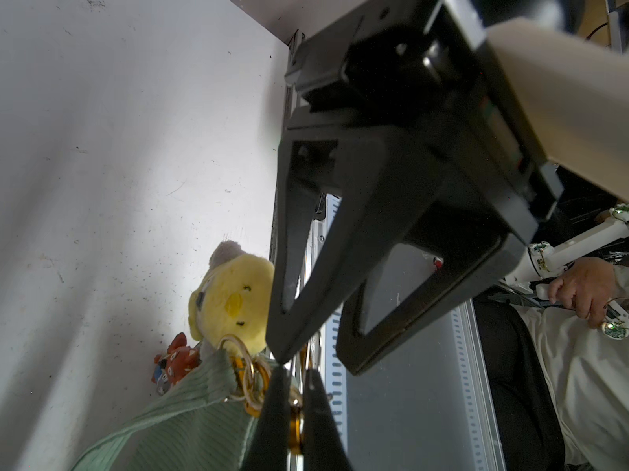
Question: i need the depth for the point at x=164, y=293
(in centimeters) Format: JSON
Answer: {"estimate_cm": 26.7}

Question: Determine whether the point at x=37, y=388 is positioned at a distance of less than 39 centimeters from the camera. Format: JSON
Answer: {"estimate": true}

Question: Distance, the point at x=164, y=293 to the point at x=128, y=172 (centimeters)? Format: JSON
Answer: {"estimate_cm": 13.1}

